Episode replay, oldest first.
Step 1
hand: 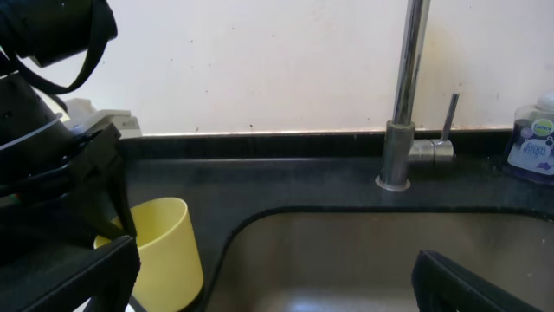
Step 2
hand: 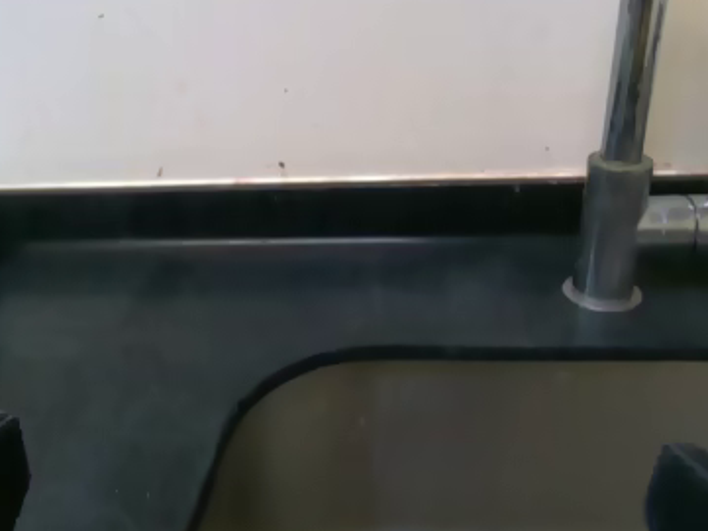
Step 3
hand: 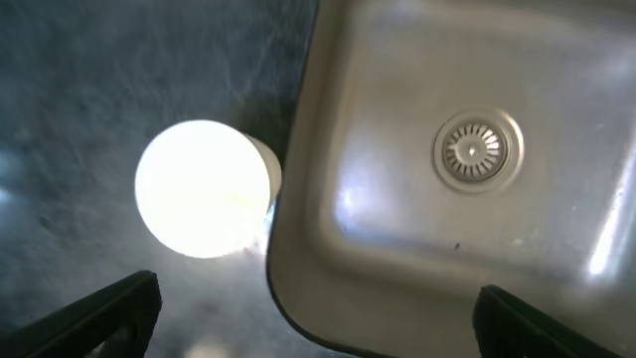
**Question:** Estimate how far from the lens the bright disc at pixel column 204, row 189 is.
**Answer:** 0.165 m

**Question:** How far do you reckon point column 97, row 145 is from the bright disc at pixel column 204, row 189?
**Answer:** 0.156 m

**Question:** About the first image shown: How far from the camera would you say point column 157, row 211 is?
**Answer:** 0.251 m

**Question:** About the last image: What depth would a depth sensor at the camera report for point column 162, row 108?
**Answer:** 0.252 m

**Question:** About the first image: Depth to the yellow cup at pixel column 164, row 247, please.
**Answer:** 0.208 m

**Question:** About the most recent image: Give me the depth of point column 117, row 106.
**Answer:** 0.255 m

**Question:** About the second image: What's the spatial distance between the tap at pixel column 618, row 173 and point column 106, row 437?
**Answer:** 0.334 m

